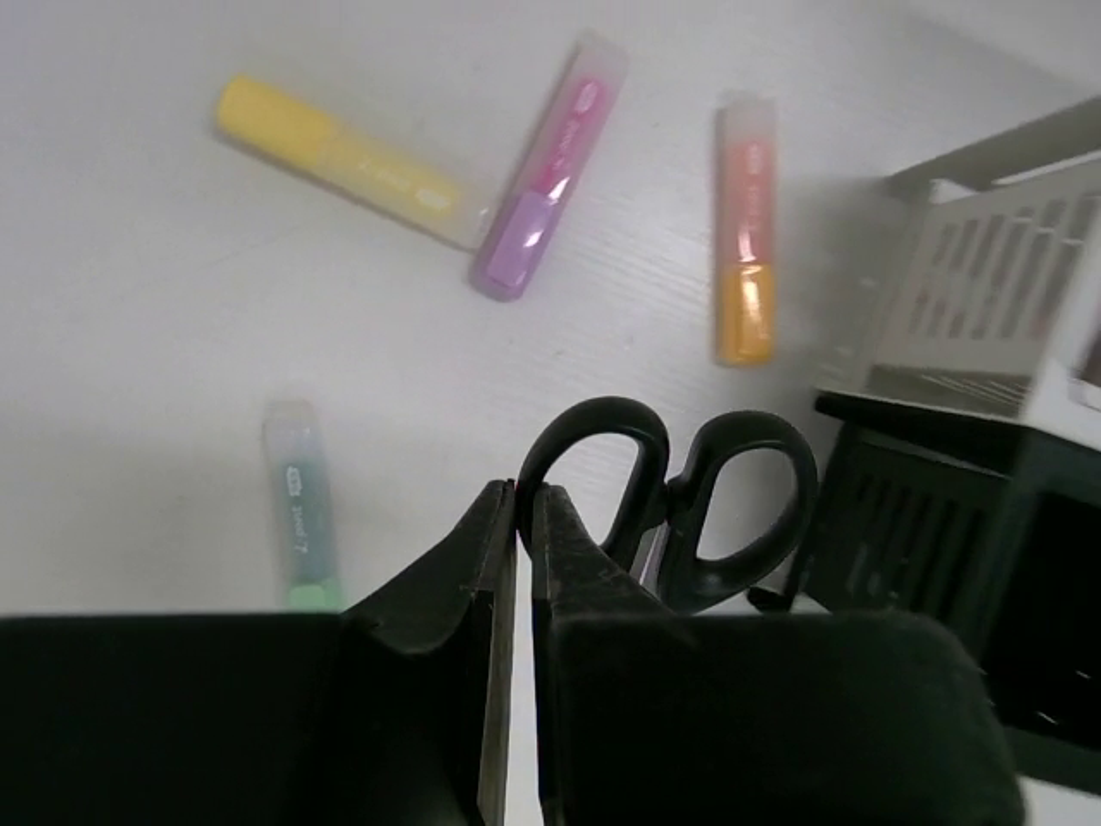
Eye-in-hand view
please estimate depth for the orange highlighter at 747,198
[mm] 299
How wide does the hand have to open to take the orange highlighter at 747,198 in mm? 23
how long the orange highlighter at 747,198 is in mm? 120
Distance of the scissors at 659,520 from the lens in mm? 148
